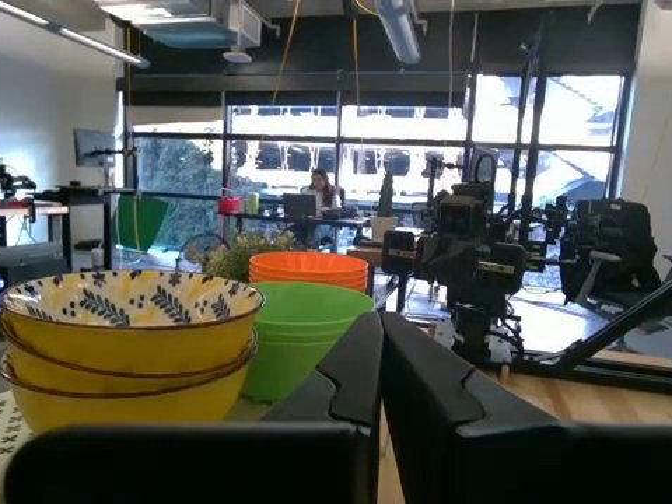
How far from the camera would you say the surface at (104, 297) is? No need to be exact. 0.3 m
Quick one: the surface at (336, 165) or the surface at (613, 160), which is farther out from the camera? the surface at (336, 165)
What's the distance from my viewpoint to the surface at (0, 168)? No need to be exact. 3.7 m
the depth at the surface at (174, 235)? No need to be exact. 5.0 m
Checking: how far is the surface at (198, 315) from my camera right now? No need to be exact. 0.3 m
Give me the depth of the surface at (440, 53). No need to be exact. 4.0 m
